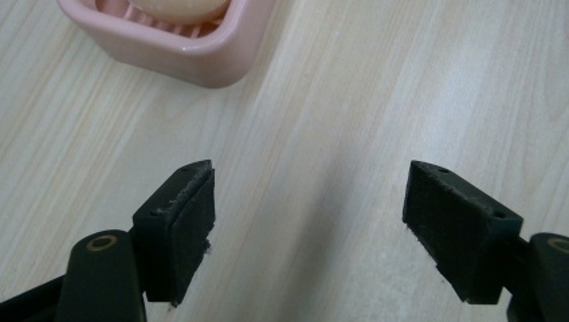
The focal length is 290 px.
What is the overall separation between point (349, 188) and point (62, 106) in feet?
0.504

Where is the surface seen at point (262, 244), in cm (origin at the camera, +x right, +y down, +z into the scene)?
(-1.1, 4.0, 13.9)

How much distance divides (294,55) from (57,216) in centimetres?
14.4

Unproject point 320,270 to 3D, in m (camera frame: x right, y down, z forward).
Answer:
(0.017, 0.051, 0.137)

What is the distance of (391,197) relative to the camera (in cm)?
14.1

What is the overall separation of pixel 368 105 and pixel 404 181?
42mm

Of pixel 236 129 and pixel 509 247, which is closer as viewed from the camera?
pixel 509 247

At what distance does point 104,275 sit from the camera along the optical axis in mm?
55

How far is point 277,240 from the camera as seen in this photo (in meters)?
0.139

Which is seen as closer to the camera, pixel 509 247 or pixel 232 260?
pixel 509 247

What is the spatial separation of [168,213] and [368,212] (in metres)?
0.101

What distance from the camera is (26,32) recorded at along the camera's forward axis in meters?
0.157

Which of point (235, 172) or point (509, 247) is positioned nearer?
point (509, 247)

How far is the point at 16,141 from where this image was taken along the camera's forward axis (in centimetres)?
14.8

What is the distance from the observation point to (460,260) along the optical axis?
0.242 feet

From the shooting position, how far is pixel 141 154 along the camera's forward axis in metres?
0.146

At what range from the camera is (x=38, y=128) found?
0.149 meters

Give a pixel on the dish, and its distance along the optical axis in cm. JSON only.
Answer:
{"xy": [176, 46], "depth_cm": 12.1}
